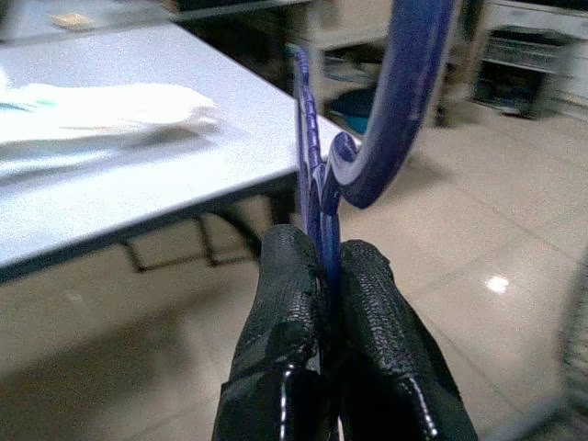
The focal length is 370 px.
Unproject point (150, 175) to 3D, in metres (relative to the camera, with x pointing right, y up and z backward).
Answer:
(-0.121, 0.037, -0.316)

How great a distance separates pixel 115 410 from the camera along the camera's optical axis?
2.824 feet

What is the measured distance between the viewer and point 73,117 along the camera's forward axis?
328mm

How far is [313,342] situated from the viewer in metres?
0.058

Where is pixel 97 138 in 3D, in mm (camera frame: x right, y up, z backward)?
(-175, 72, -333)

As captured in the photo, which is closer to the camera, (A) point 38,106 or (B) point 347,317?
(B) point 347,317

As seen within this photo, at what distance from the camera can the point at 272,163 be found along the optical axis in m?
0.321

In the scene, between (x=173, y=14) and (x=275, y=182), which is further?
(x=173, y=14)

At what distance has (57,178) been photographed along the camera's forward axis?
0.316 metres

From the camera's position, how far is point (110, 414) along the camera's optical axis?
0.854 meters

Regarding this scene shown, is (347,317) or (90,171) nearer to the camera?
(347,317)

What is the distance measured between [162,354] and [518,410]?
33.48 inches

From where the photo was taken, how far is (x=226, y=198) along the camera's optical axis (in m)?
0.299

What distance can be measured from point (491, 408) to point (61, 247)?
0.914 metres

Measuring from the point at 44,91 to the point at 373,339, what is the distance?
54.0 cm

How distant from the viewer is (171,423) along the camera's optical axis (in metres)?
0.833

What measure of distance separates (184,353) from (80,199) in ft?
2.498
